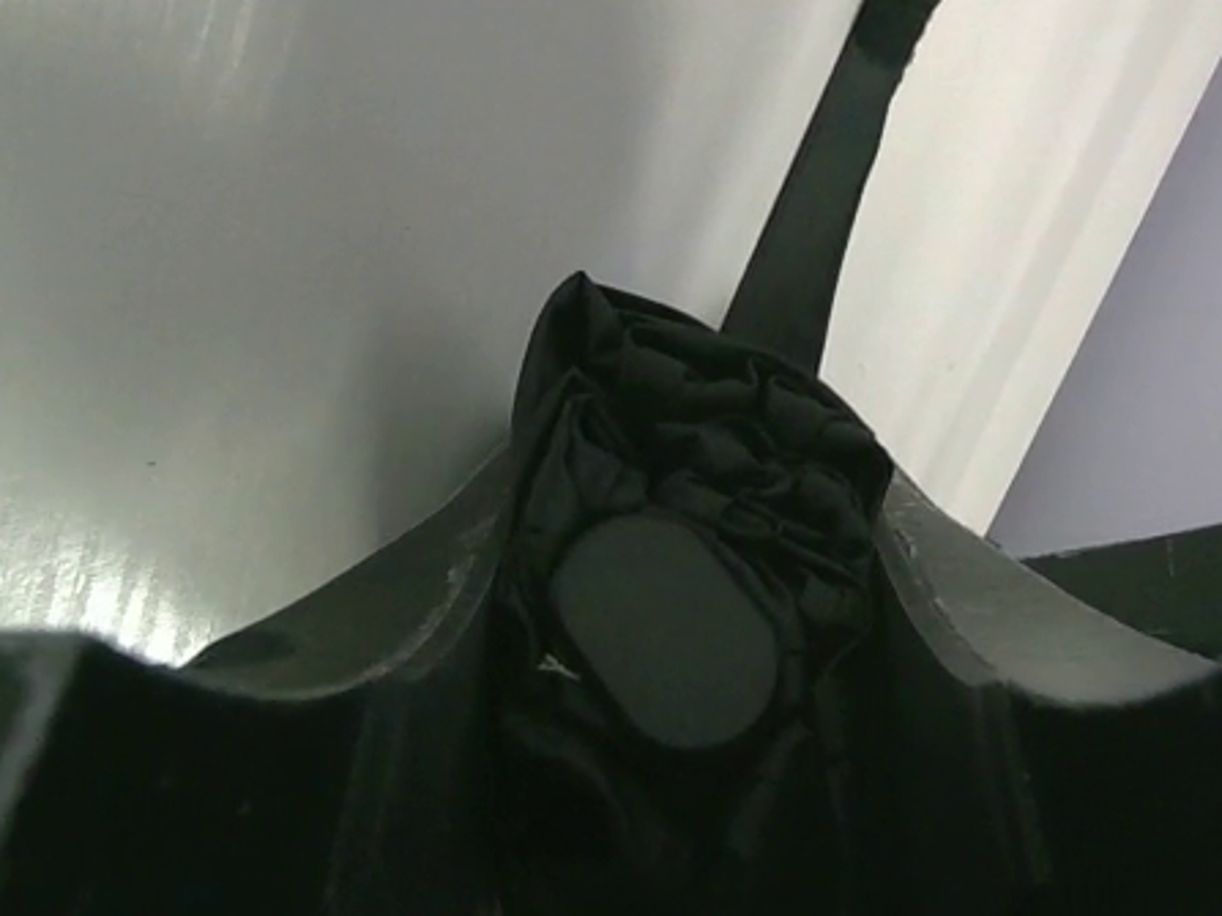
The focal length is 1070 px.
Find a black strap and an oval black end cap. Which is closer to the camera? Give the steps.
Black strap: at (854, 138), depth ~ 24.4 cm
Oval black end cap: at (665, 627), depth ~ 9.5 cm
Compare the depths: 9.5 < 24.4
Closer to the camera: oval black end cap
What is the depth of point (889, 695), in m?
0.09
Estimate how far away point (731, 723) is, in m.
0.09
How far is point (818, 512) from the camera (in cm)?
11.0
